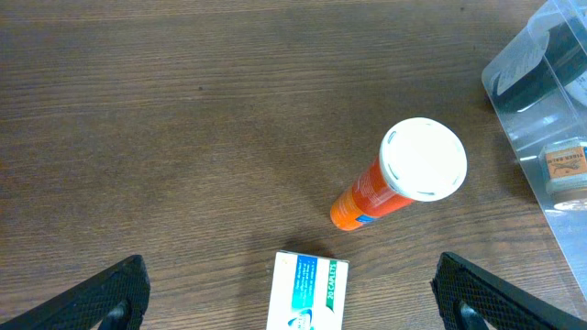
The box seen at 308,288, compared to the white cap seen at 423,157, appears on the left side in the image.
The way the white cap seen at 423,157 must go, vertically in the frame, to land at the box seen at 308,288 is down.
the box seen at 308,288 is the destination; in depth from the camera, the white cap seen at 423,157 goes farther
